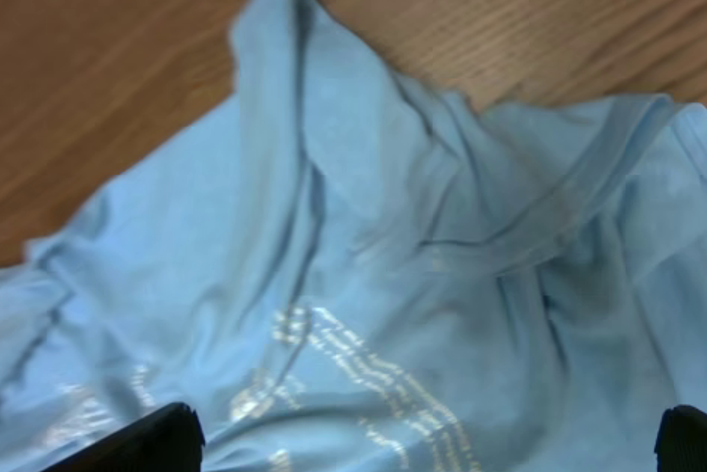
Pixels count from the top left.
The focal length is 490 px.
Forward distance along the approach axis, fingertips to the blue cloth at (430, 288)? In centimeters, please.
15.4
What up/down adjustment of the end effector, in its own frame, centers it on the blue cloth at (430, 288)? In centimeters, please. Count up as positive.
-5.4
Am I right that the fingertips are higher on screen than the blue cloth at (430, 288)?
no
